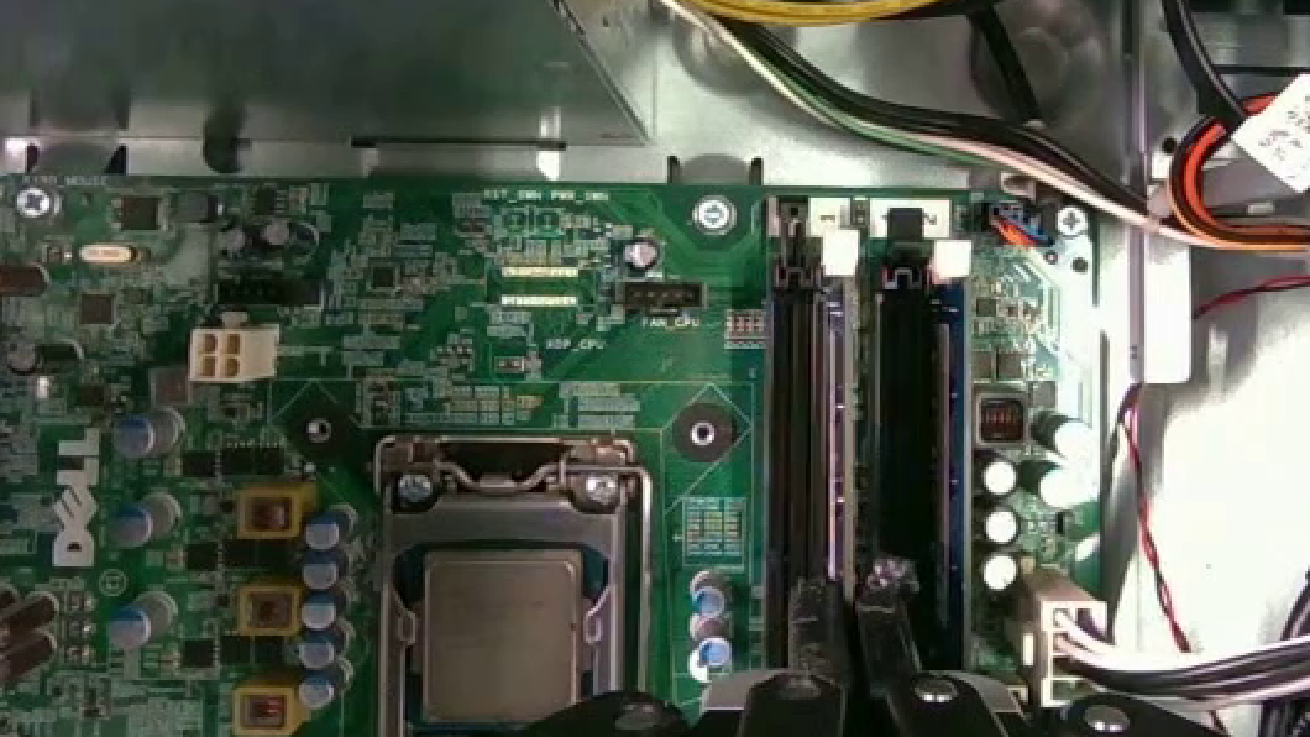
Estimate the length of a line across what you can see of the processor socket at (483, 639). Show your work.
Real span ≈ 3.1 cm
Opposite edges: (416, 639), (582, 639)
Span in pixels = 582 − 416 = 166 px
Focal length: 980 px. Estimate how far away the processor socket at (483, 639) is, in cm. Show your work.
Depth = focal length × real span / span in pixels = 980 × 3.1 / 166 = 18.3 cm
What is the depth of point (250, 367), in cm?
18.5
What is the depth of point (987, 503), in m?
0.186
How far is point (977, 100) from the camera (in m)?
0.211
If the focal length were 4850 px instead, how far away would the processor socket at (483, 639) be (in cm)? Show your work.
Depth = focal length × real span / span in pixels = 4850 × 3.1 / 166 = 90.6 cm
